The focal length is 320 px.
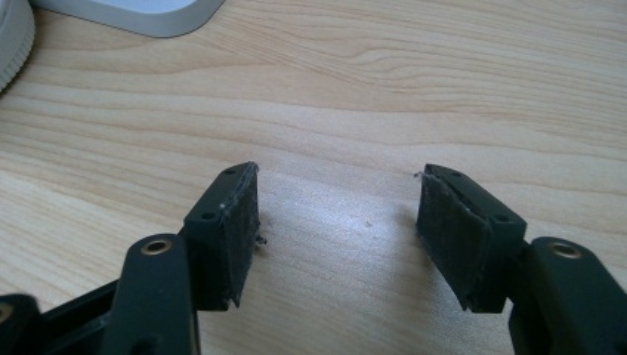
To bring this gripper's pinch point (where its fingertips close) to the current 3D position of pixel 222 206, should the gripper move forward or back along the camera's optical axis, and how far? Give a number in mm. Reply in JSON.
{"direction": "back", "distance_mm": 47}

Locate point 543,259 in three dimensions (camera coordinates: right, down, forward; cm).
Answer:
(4.5, 1.6, 6.2)

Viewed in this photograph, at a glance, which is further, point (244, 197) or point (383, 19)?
point (383, 19)

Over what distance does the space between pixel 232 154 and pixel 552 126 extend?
5.17 inches

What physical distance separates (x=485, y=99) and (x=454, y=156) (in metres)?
0.036

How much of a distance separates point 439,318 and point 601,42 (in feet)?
0.539

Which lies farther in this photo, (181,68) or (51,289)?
(181,68)

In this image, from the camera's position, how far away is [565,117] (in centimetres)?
13.5

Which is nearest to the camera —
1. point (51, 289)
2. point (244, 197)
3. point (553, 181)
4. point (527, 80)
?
point (244, 197)

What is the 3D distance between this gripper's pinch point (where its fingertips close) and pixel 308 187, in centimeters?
1.2

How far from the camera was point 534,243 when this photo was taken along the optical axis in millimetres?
65

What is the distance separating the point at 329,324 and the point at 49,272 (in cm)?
8.9

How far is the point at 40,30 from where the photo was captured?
6.15 inches

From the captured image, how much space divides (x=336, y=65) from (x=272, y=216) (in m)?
0.078

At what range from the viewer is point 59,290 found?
98mm

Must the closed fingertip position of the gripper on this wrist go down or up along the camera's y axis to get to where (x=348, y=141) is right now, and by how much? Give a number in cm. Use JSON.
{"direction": "up", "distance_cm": 2.3}

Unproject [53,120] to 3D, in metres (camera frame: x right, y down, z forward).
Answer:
(-0.106, -0.024, 0.130)

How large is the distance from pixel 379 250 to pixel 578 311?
5.8 cm

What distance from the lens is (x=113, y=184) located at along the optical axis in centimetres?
11.6

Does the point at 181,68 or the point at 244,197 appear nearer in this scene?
the point at 244,197

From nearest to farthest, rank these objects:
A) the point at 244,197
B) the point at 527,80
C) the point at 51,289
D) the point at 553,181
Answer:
the point at 244,197
the point at 51,289
the point at 553,181
the point at 527,80

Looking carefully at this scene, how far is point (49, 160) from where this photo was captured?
4.76 inches

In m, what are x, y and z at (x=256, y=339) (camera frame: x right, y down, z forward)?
(-0.016, 0.047, 0.092)

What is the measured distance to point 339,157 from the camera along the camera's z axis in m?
0.123

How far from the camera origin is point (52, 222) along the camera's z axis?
0.109m

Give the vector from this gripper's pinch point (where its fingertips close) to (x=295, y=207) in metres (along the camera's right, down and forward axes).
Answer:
(-0.015, 0.002, 0.000)

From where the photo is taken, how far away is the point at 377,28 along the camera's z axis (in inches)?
6.32
